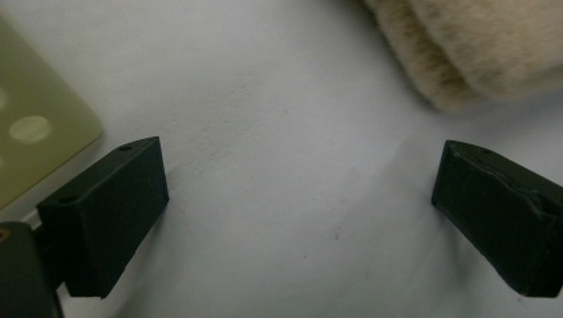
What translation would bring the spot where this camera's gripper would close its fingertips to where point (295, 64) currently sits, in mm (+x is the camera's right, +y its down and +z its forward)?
(-4, -42, 11)

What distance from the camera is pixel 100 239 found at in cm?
6.1

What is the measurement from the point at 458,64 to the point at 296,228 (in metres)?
0.08

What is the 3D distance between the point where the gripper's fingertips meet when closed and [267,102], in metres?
0.03

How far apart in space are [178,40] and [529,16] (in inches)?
4.96

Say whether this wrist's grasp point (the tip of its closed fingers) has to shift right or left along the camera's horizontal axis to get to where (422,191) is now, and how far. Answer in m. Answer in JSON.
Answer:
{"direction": "right", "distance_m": 0.040}

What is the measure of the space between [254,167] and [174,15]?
0.09 metres

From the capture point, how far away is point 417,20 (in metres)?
0.10

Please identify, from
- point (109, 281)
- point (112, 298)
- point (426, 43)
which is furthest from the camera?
point (426, 43)

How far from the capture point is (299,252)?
0.300ft

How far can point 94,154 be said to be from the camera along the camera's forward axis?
0.10 m

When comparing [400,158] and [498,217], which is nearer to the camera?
[498,217]

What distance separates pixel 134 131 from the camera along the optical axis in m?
0.11

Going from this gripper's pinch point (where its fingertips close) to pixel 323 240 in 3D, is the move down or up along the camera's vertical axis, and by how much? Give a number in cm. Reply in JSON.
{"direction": "down", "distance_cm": 2.4}

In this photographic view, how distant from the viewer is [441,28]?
0.09m

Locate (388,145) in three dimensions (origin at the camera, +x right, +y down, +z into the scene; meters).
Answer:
(0.040, -0.005, 0.108)

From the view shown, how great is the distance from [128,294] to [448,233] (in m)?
0.10

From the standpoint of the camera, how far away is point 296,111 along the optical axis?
0.370 ft

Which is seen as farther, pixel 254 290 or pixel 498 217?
pixel 254 290

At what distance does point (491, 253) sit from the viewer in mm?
67

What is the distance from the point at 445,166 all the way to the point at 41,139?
11.8 centimetres

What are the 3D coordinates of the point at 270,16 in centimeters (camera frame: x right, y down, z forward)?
(-0.5, -6.6, 13.3)

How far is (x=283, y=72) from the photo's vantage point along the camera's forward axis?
121mm

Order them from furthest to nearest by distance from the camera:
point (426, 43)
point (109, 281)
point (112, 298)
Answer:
point (426, 43) > point (112, 298) > point (109, 281)

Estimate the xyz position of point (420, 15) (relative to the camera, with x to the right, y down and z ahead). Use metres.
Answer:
(0.048, -0.050, 0.098)
